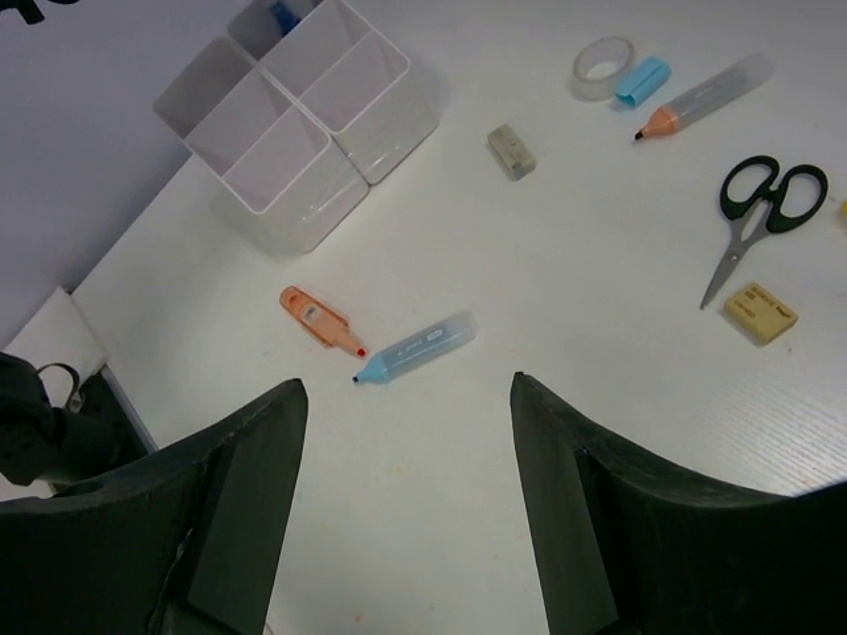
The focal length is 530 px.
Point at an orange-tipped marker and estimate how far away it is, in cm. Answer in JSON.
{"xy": [702, 97], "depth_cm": 38.0}
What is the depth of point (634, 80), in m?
0.41
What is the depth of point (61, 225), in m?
0.63
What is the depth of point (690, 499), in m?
0.06
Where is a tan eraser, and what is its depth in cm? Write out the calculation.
Position in the image: (760, 311)
Endpoints: (735, 293), (782, 333)
Size in pixels = √((782 − 735)² + (333 − 293)²) = 62 px
Real size ≈ 3.4 cm
Depth = focal length × real size / size in pixels = 530 × 3.4 / 62 = 29.1 cm
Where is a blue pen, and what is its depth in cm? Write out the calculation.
Position in the image: (417, 347)
Endpoints: (354, 380), (473, 322)
Size in pixels = √((473 − 354)² + (380 − 322)²) = 132 px
Real size ≈ 10.2 cm
Depth = focal length × real size / size in pixels = 530 × 10.2 / 132 = 41.0 cm
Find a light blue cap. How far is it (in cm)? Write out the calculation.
Position in the image: (642, 80)
Endpoints: (631, 70), (652, 93)
Size in pixels = √((652 − 631)² + (93 − 70)²) = 31 px
Real size ≈ 2.5 cm
Depth = focal length × real size / size in pixels = 530 × 2.5 / 31 = 42.7 cm
